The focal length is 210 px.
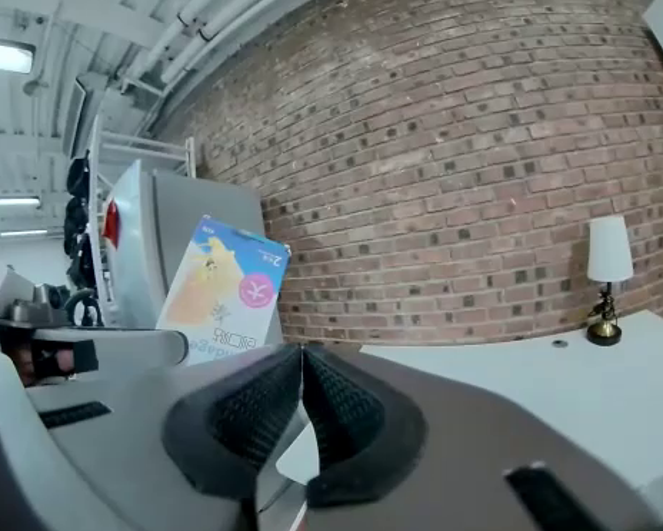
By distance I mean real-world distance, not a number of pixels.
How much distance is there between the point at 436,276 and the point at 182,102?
2.03 meters

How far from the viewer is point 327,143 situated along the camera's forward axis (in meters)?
0.79

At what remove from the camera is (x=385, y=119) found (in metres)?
0.69

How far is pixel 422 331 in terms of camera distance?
80.5 centimetres

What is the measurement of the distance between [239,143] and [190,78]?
0.84 meters

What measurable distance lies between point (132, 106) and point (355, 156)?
1.81m

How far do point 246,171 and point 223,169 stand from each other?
0.19 meters

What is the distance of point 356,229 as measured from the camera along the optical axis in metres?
0.83

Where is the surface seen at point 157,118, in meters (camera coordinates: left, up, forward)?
(1.509, 1.243, 1.227)

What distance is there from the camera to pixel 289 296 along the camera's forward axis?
101.7cm

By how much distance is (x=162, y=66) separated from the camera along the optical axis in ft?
2.58

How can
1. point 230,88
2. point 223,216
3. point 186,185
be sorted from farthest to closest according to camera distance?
point 230,88, point 223,216, point 186,185

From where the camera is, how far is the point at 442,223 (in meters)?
0.71

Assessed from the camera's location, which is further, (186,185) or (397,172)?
(397,172)

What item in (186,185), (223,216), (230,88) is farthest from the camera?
(230,88)

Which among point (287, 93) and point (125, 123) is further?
point (125, 123)

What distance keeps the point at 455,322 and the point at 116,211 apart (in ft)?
4.07

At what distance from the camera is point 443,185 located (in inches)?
26.52

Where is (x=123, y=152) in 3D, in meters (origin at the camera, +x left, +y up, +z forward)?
(1.073, 0.547, 0.705)

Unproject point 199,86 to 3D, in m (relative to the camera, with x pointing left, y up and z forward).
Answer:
(0.931, 1.254, 1.022)

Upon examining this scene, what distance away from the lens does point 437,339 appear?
0.79 meters

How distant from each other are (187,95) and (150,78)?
0.31 metres
